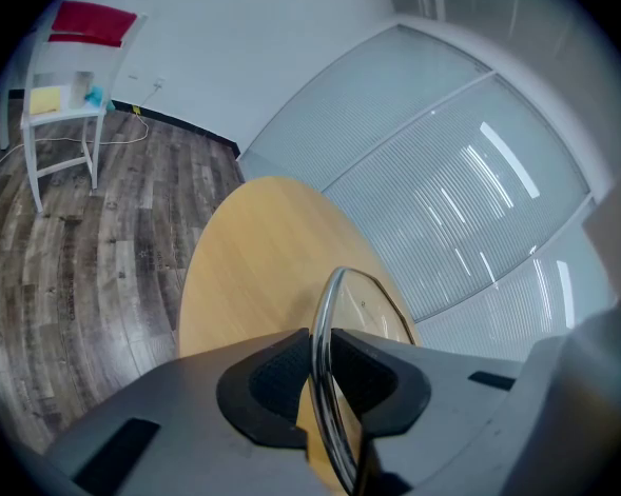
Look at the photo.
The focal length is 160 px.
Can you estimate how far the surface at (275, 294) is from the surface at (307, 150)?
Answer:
approx 1321 millimetres
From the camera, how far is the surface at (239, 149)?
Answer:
It's roughly 1658 millimetres from the lens.
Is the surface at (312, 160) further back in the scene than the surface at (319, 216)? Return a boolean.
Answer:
true
